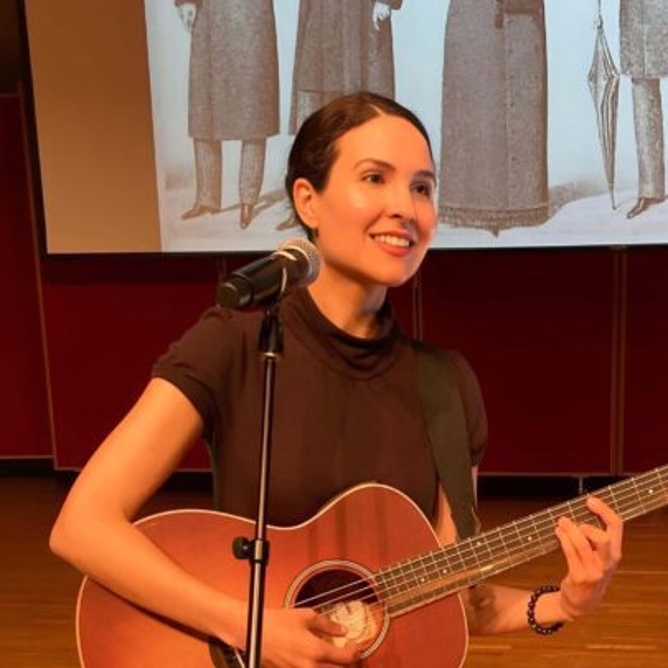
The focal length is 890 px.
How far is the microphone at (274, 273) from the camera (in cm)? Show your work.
Edges: (219, 305), (318, 252)
Actual size across the line of sight ~ 12.7 cm
Apparent size = sqrt((318 - 219)**2 + (305 - 252)**2) = 112 px
Distance = focal length * actual size / apparent size = 890 * 12.7 / 112 = 100.9 cm
